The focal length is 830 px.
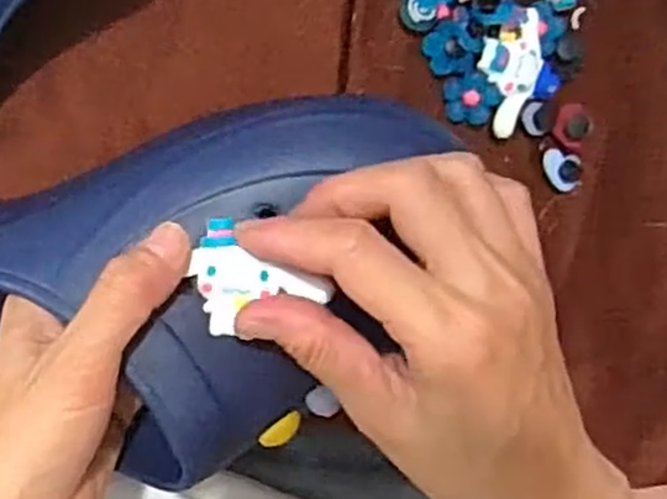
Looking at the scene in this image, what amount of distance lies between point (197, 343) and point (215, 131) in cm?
8.2

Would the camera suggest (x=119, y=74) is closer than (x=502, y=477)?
No

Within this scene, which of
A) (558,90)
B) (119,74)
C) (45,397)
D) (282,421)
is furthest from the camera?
(558,90)

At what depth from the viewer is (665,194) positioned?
0.438 m

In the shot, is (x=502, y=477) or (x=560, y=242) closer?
(x=502, y=477)

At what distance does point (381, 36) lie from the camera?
0.395m

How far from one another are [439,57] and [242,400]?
0.196 meters

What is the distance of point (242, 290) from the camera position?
27.5 cm

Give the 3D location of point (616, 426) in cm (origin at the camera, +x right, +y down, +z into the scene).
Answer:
(13.8, 8.7, 43.1)

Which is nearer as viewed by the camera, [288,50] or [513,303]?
[513,303]

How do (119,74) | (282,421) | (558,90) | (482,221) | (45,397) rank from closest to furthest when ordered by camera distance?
(45,397) → (482,221) → (282,421) → (119,74) → (558,90)

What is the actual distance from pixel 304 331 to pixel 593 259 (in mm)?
213

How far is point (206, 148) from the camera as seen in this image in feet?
0.992

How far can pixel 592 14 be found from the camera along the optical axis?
0.423 metres

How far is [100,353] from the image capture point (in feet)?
0.813

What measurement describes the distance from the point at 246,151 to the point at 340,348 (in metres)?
0.083

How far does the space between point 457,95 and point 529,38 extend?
0.135 ft

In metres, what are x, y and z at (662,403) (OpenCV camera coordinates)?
(0.161, 0.076, 0.437)

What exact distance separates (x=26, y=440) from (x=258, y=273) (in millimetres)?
90

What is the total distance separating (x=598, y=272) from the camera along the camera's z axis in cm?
42.8

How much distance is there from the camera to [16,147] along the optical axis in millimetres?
354

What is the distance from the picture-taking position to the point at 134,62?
36.8cm

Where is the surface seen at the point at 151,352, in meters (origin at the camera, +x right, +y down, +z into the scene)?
(-0.061, 0.035, 0.275)
